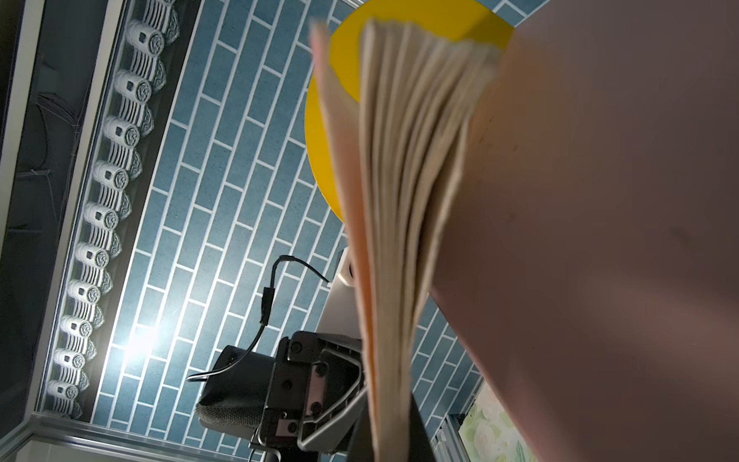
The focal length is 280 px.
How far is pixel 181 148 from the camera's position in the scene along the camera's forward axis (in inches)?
21.68

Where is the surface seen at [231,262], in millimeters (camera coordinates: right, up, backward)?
(-286, -63, -599)

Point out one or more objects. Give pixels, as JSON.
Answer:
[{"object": "cream pages", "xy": [413, 177]}]

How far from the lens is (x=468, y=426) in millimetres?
648

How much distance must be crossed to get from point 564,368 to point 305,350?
0.14 meters

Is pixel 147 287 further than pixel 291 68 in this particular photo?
Yes

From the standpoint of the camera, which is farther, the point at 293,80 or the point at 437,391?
the point at 437,391

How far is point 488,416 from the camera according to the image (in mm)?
603

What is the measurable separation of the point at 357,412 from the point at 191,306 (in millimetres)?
604

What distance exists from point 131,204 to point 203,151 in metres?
0.17

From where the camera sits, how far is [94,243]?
0.57 metres

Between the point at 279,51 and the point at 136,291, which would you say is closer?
the point at 279,51

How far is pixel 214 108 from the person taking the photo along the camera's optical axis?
543 millimetres

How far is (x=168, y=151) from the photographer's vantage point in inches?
21.64

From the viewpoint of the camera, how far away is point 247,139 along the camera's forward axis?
0.56 m

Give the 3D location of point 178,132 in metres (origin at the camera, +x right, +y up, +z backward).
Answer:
(-0.352, 0.170, -0.545)

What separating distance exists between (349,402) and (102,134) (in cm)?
66.1

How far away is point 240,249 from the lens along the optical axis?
0.59m
